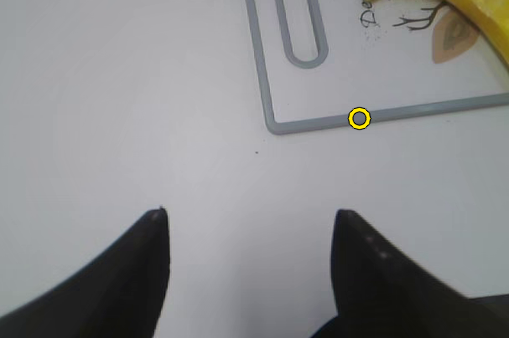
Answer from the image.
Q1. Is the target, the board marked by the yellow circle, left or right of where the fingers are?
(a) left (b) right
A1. (b)

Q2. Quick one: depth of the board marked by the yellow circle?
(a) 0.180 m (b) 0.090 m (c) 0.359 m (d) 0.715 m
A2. (c)

